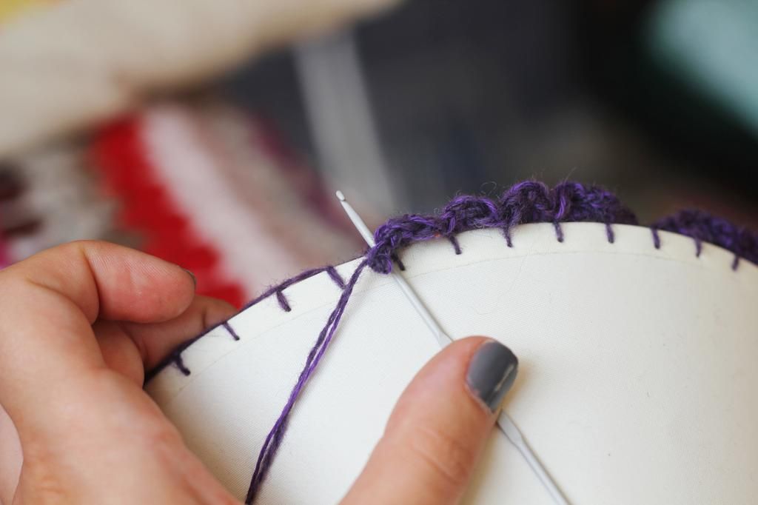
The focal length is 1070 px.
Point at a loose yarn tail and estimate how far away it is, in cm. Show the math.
Pixel: (299, 386)
Endpoints: (245, 500), (363, 261)
Size in the image = √((363 - 245)² + (500 - 261)²) = 267 px
Real size ≈ 5.2 cm
Depth = focal length × real size / size in the image = 1070 × 5.2 / 267 = 20.8 cm
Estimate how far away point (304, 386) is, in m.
0.210
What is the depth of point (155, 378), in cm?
22.4
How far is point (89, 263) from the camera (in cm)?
22.1
